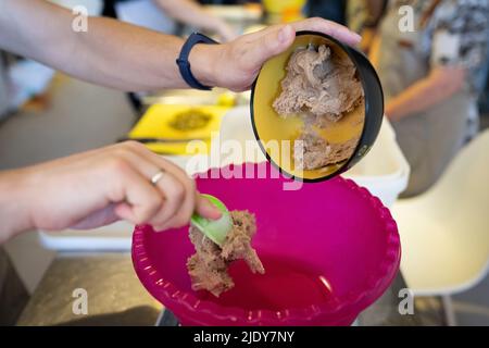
In camera coordinates, the green plastic spatula at x=214, y=225 has a depth of 24.6 in.
The true width of the green plastic spatula at x=214, y=225 is 2.0 in.
As for the dough clump in bowl at x=320, y=102 and the black wristwatch at x=186, y=63, the farther away is the black wristwatch.
The camera's distance to the pink plastic bowl at x=293, y=252 comes out to 30.1 in.
The width across the dough clump in bowl at x=320, y=102 works out to 3.6 in.
Along its longest axis, the pink plastic bowl at x=293, y=252 measures 11.4 in.
